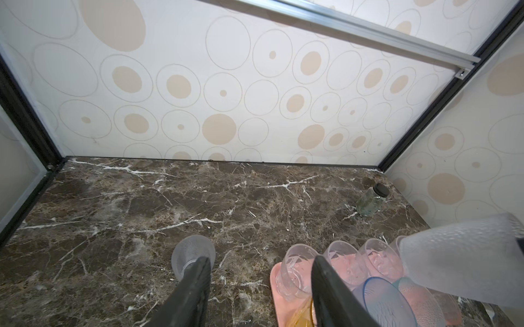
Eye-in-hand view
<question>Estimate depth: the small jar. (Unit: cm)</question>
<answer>55.7 cm</answer>
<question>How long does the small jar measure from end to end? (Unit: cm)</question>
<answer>11.1 cm</answer>
